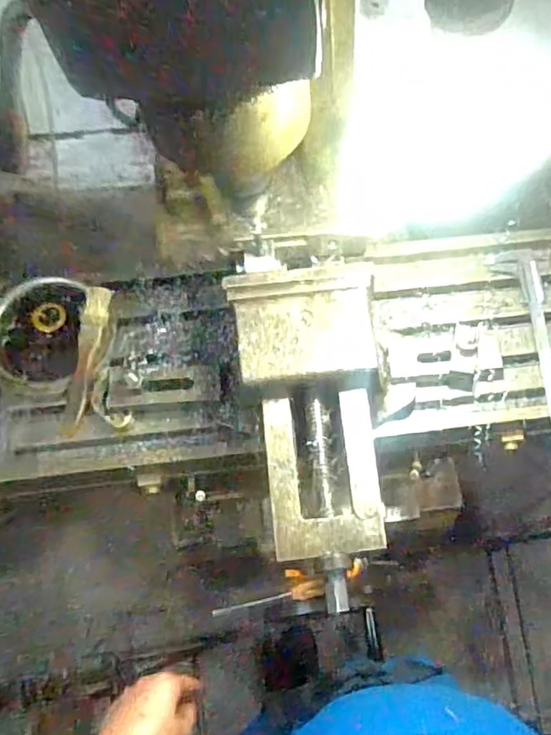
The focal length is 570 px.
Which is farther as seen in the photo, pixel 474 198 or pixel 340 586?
pixel 474 198

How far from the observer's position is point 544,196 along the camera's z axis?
0.663 metres

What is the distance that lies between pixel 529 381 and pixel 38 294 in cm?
53.9

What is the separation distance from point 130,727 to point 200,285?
0.460 m

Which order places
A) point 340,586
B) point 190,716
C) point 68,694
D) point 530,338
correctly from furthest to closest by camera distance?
point 68,694 > point 530,338 > point 190,716 > point 340,586

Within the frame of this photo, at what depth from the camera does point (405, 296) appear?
66.7 cm

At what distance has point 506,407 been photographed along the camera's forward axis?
0.602m

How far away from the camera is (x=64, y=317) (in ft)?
2.234

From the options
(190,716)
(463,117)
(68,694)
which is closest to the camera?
(190,716)

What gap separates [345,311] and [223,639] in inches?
26.37

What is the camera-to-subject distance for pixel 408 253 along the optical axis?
70.8 cm

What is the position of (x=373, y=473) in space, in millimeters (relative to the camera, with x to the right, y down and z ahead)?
(86, 93, 485)

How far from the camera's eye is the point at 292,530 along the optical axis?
470 mm

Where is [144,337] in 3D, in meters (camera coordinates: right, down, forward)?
(-0.140, -0.028, 0.676)

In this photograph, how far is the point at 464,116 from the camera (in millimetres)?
692

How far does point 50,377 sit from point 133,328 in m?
0.103

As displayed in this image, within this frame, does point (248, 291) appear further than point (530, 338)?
No

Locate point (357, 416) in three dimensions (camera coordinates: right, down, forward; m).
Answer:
(0.075, 0.045, 0.509)

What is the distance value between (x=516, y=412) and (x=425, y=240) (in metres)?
0.245

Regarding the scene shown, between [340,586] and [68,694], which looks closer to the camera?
[340,586]

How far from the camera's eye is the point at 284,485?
1.602 feet

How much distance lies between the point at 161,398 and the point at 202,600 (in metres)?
0.495

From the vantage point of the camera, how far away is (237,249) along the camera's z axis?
540mm
